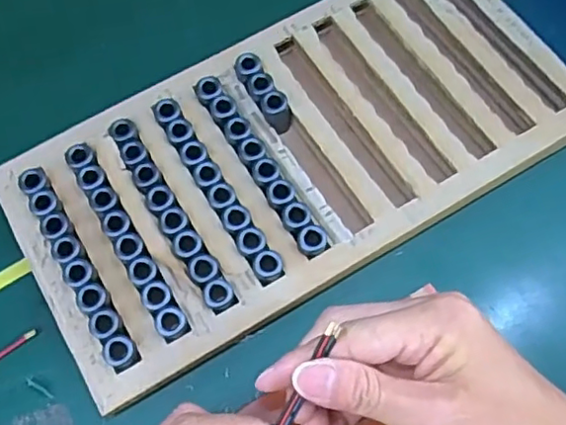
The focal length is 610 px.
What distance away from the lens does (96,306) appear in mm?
344

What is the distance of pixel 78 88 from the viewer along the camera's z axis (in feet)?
1.487

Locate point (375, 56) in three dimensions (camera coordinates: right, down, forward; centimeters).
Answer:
(6.2, -10.4, 41.2)

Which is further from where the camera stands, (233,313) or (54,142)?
(54,142)

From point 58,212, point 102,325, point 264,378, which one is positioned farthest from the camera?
point 58,212

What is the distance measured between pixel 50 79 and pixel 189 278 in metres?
0.203

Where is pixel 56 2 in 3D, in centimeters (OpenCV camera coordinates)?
(-17.0, -15.8, 46.2)

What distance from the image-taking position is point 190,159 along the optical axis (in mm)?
380

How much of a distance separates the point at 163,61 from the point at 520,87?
255mm

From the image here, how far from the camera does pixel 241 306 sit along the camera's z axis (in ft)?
1.154

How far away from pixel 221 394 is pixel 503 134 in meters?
0.236

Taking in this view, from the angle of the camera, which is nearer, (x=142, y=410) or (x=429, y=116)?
(x=142, y=410)

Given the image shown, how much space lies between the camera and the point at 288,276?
0.358 meters

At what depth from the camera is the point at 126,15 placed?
46.8cm

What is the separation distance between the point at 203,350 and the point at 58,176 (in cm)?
14.7

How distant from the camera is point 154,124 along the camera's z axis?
39.3 centimetres

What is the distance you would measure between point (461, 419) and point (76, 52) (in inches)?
14.48

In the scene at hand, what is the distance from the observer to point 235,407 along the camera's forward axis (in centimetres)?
34.9

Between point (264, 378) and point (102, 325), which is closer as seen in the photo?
point (264, 378)

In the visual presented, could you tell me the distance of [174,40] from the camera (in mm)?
469

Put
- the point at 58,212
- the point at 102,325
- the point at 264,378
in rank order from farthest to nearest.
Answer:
the point at 58,212 → the point at 102,325 → the point at 264,378

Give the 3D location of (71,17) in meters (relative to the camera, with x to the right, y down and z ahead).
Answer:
(-0.159, -0.147, 0.463)

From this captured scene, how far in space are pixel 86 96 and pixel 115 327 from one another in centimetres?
19.5
